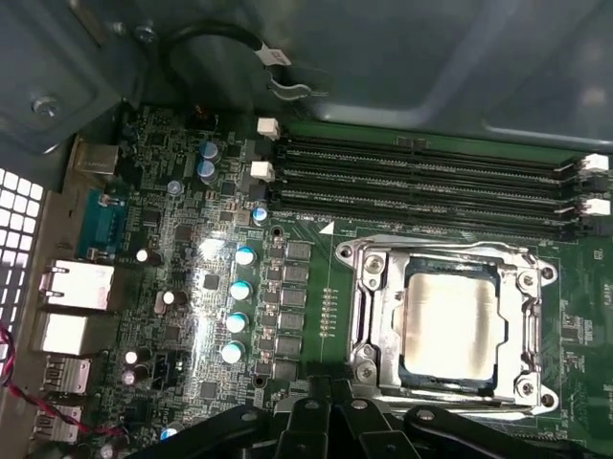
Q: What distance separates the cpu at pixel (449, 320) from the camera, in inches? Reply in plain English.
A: Looks like 6.5 inches.
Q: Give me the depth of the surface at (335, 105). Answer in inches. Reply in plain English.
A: The camera is 7.2 inches from the surface at (335, 105).
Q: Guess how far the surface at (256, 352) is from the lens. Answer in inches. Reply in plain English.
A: 6.6 inches from the camera.
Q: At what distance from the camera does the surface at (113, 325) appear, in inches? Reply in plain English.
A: Around 6.4 inches.
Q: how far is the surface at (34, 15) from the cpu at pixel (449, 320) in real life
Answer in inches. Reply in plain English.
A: They're about 6.9 inches apart.
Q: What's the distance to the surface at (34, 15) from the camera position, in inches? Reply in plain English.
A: Roughly 3.7 inches from the viewpoint.
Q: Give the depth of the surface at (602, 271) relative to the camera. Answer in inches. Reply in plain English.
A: About 7.0 inches from the camera.
